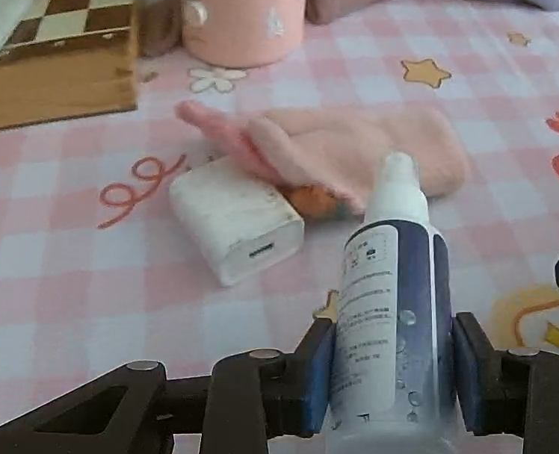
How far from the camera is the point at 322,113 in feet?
1.02

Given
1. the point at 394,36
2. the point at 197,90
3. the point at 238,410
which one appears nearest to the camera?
the point at 238,410

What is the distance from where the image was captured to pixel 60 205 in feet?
0.91

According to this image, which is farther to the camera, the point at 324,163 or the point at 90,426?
the point at 324,163

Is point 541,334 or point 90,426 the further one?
point 541,334

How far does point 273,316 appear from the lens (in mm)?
238

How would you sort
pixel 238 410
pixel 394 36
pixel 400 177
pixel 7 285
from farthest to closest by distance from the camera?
pixel 394 36 → pixel 7 285 → pixel 400 177 → pixel 238 410

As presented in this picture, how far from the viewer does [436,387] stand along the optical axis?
11.5cm

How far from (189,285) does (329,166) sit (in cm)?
8.4

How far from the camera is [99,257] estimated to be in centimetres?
25.6

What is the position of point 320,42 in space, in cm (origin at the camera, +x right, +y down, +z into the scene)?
(2.6, -12.9, 37.7)

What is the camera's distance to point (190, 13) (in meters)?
0.33

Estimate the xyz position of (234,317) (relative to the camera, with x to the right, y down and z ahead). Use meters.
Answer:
(-0.020, 0.039, 0.237)

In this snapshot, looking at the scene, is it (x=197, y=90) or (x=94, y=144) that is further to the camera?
(x=197, y=90)

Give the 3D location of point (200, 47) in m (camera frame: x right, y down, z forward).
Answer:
(-0.054, -0.114, 0.349)

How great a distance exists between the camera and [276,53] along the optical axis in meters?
0.35

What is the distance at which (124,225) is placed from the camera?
0.27 metres

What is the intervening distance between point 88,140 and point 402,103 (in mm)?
191

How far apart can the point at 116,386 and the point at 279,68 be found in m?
0.29

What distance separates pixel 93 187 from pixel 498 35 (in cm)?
32.1

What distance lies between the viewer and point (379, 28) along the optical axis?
0.39 m

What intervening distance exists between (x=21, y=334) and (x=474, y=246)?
0.714 ft

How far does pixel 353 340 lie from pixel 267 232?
114 millimetres
